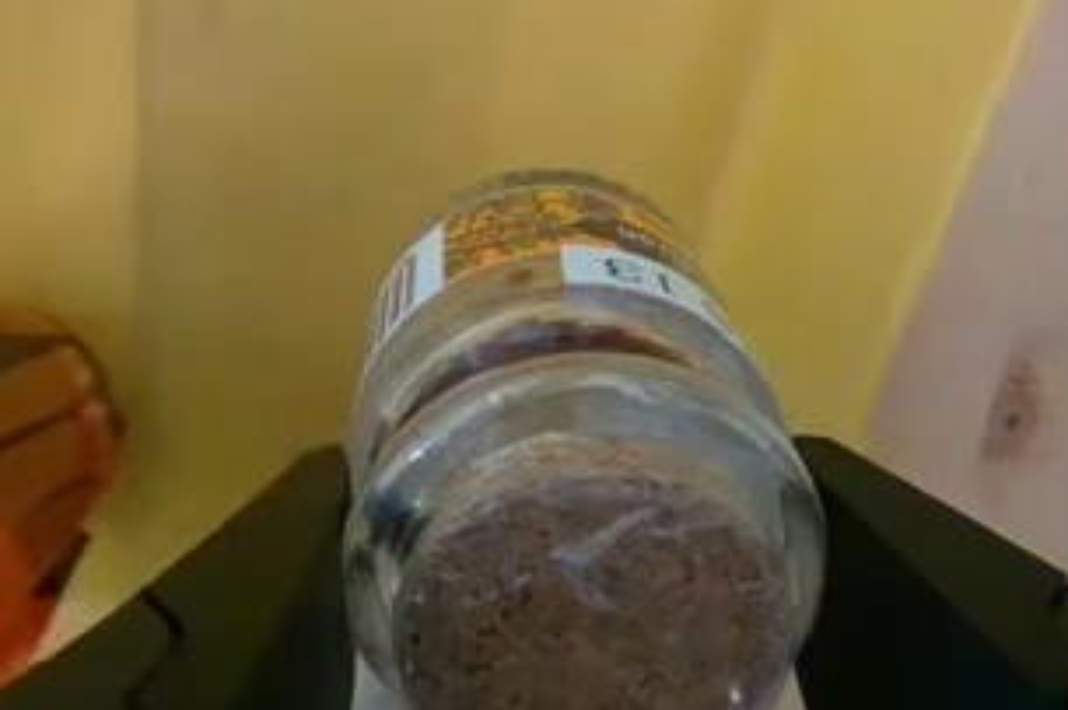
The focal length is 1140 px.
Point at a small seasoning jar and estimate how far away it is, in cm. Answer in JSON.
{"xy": [583, 526], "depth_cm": 8.0}
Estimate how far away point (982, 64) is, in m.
0.17
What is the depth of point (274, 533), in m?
0.09
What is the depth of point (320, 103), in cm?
17.7
